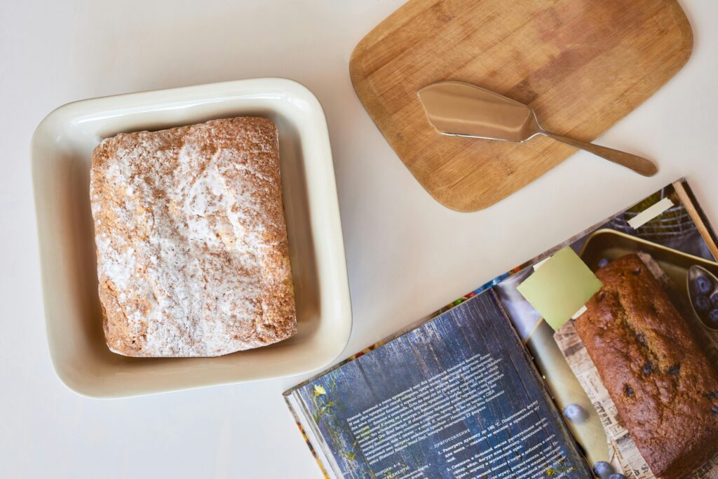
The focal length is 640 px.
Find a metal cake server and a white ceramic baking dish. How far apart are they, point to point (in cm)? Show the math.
Metal cake server: at (503, 120), depth ≈ 56.1 cm
White ceramic baking dish: at (79, 242), depth ≈ 53.3 cm
Gap across the image ≈ 37.7 cm
Depth gap = 56.1 − 53.3 = 2.8 cm
Distance = √(gap across the image² + depth gap²) = √(37.7² + 2.8²) = 37.8 cm
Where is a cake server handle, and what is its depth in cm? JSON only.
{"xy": [610, 155], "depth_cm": 56.7}
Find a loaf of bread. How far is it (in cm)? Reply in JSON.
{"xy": [191, 240], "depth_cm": 49.5}
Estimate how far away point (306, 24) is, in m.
0.58
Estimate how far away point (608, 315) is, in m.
0.56
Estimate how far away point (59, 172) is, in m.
0.52
